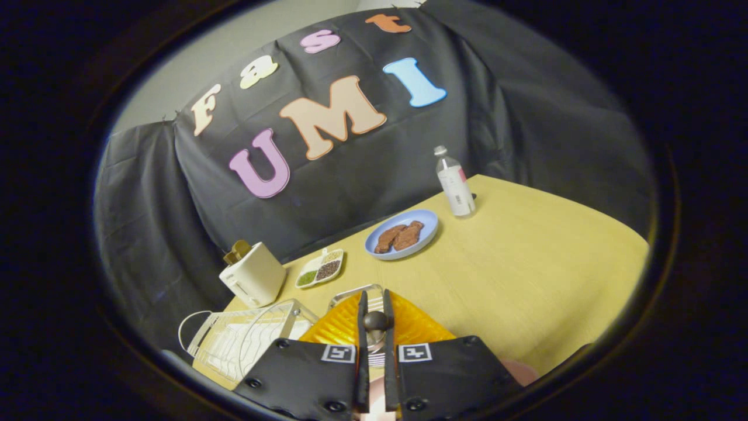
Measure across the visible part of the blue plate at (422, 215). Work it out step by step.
Physical size: about 19.9 cm
Edge pixels: (368, 252), (437, 218)
Apparent size = sqrt((437 - 368)^2 + (252 - 218)^2) = 77 px
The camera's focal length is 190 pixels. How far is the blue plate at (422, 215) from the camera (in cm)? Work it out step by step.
Distance from the camera = focal length * physical size / apparent size = 190 * 19.9 / 77 = 49.1 cm
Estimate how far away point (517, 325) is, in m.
0.15
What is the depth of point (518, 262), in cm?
23.9
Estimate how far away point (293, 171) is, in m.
0.74
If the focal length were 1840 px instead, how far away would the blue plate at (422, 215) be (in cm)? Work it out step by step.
Distance from the camera = focal length * physical size / apparent size = 1840 * 19.9 / 77 = 475.5 cm
